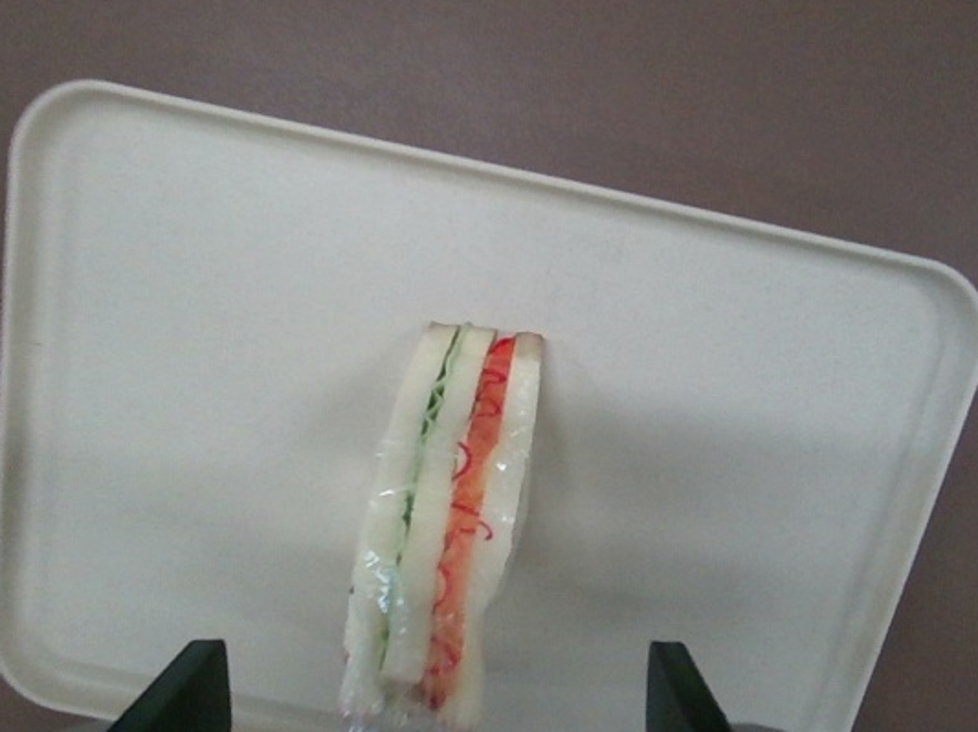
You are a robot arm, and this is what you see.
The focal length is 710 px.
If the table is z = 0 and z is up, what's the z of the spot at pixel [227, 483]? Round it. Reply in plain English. It's 0.00m up.
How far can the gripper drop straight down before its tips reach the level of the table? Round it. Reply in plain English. The tips are 0.14m up.
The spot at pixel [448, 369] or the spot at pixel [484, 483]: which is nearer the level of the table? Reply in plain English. It's the spot at pixel [448, 369].
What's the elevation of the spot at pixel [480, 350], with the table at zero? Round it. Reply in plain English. Its height is 0.04m.
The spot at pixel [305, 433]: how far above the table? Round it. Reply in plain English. It's 0.00m up.
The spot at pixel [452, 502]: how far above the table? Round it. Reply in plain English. It's 0.08m up.
